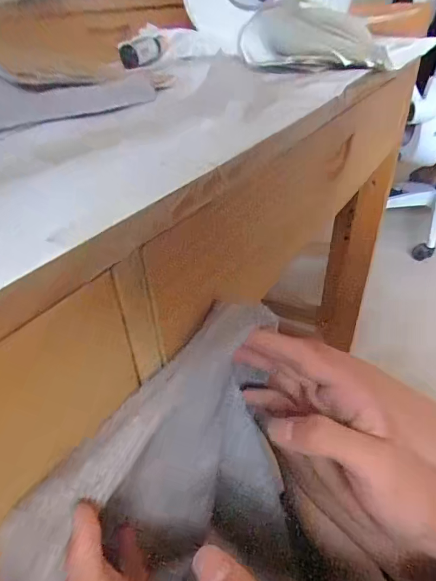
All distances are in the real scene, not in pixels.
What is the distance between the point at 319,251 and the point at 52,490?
0.578 metres

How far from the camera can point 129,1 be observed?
62.0 cm

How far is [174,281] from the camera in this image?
0.670ft

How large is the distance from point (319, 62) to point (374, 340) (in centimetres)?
168.7

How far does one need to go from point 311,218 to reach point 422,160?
0.810 meters

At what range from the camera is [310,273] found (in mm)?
702

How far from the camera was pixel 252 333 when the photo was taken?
227 millimetres

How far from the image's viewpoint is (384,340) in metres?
1.863

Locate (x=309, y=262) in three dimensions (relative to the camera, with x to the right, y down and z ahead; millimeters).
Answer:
(164, -50, 685)

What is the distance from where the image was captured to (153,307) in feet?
0.637

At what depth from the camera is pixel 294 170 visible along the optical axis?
48.4cm

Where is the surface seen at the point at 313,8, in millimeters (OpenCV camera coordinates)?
(91, -270, 371)

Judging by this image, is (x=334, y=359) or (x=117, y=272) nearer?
(x=117, y=272)

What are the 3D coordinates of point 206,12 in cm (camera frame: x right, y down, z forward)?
(-1.8, -42.6, 59.3)

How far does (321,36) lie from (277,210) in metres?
0.219

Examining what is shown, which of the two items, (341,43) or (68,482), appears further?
(341,43)

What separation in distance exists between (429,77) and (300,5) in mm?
836

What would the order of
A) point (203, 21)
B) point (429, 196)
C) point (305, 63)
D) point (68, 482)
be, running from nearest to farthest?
point (68, 482) < point (305, 63) < point (203, 21) < point (429, 196)

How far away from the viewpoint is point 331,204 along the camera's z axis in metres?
0.569

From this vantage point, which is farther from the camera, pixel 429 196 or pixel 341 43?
pixel 429 196

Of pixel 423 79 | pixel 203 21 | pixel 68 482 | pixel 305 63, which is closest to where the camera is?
pixel 68 482

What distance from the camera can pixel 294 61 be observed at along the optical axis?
394mm
